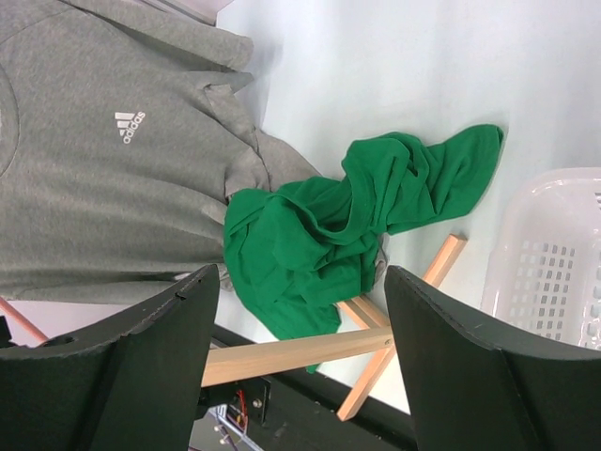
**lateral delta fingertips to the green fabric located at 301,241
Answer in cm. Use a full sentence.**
The TCP must translate sideways to align with the green fabric located at 301,241, by 0.2cm to the left.

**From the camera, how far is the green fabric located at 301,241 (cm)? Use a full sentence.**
From where the picture was taken, the green fabric located at 301,241 is about 40.7cm away.

